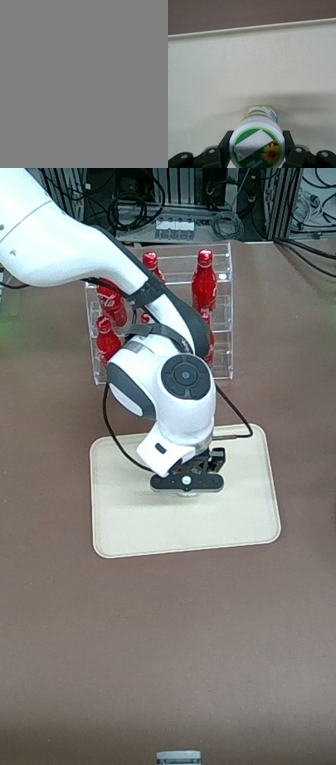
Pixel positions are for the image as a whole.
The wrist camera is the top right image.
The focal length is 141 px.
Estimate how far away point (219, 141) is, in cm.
22.8
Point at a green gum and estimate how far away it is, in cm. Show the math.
Pixel: (257, 151)
Opposite edges: (229, 139), (284, 139)
Apparent span = 284 - 229 = 55 px
Physical span ≈ 5.0 cm
Distance = focal length × physical span / apparent span = 141 × 5.0 / 55 = 12.8 cm
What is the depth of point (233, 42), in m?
0.213
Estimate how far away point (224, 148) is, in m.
0.114
